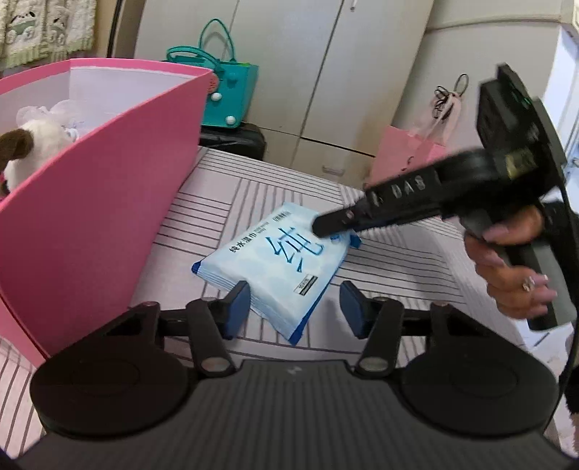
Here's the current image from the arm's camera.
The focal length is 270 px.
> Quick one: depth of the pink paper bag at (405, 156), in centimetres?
About 76.9 centimetres.
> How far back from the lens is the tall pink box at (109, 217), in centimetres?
That's 9.7 centimetres.
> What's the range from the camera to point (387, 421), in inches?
Estimated at 1.5 inches.
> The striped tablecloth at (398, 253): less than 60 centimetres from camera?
Yes.
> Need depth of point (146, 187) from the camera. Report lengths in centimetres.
Depth: 14.4 centimetres.
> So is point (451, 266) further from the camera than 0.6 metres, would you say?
No.
